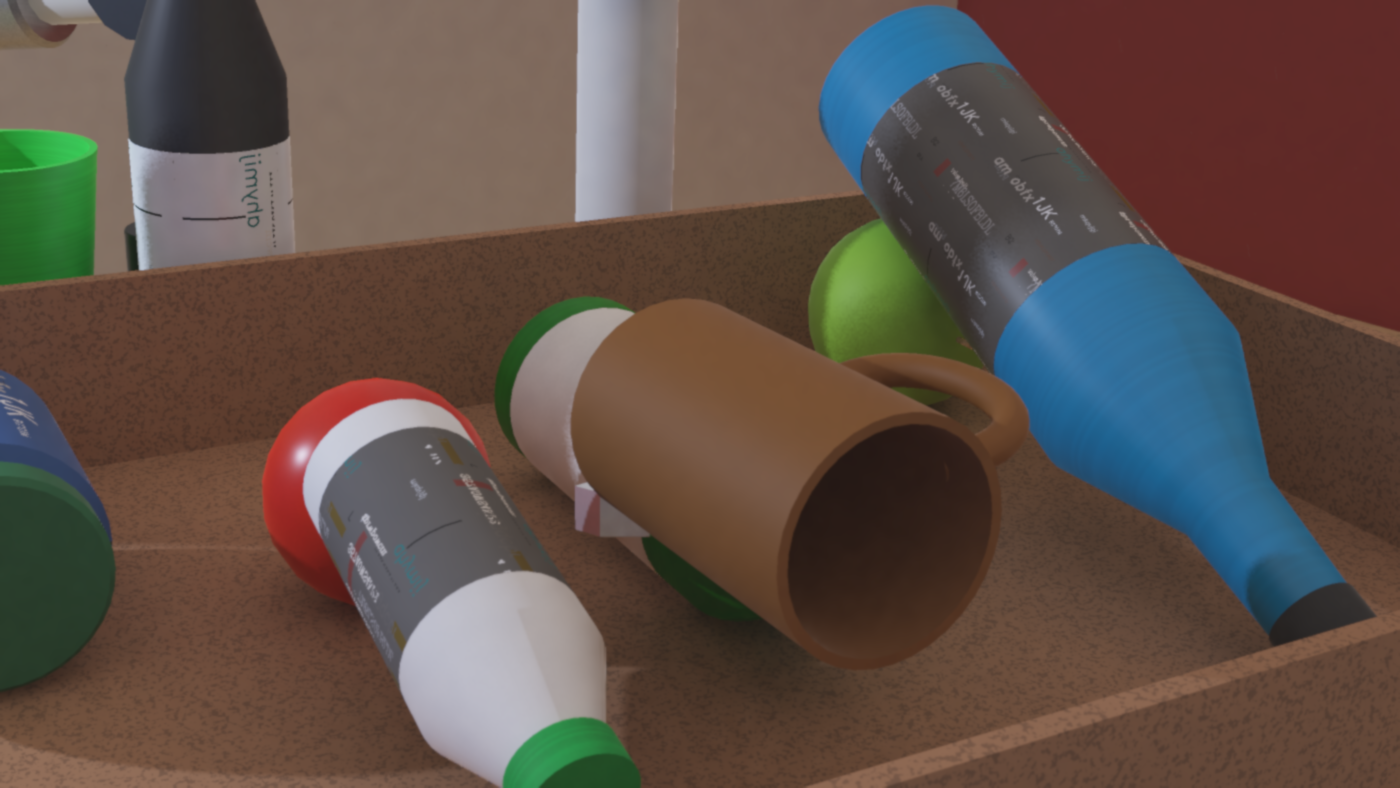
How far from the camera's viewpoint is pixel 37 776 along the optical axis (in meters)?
0.471

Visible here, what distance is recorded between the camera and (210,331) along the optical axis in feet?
2.179

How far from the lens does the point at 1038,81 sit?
4.273 meters

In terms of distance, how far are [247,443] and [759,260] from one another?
236 millimetres

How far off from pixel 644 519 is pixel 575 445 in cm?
3.7

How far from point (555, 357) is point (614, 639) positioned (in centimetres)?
11.5

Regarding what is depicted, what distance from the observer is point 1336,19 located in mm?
3691

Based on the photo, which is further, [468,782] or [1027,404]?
[1027,404]

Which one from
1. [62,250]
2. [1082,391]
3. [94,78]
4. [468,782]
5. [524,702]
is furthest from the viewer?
[94,78]

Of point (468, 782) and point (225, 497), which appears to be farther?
point (225, 497)

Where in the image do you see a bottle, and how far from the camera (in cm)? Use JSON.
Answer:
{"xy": [1074, 303], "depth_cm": 58.6}

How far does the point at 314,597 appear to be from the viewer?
570 millimetres

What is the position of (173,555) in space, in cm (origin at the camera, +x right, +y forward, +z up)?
(-17.8, 59.4, -5.4)

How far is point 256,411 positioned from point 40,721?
0.680 ft

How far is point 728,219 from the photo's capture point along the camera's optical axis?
0.762 metres

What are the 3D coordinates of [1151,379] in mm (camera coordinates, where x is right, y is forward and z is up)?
(145, 567, 5)

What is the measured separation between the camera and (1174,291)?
584mm

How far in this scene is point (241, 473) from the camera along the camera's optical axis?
65.9 centimetres
